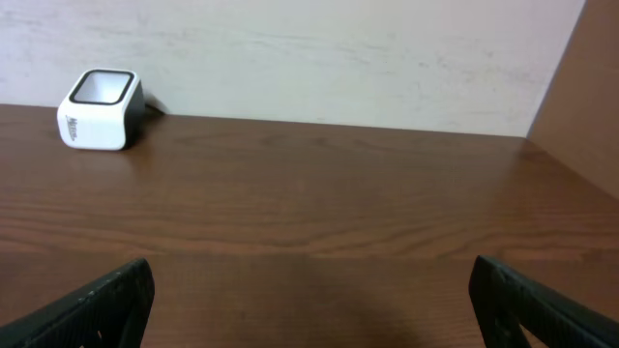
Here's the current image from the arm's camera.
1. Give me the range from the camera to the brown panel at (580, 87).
21.3 inches
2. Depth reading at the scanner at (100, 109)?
16.7 inches
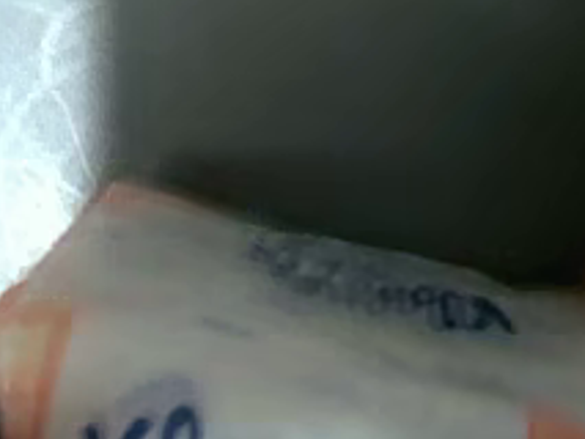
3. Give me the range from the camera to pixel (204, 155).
3.7 inches
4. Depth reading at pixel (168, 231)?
3.4 inches
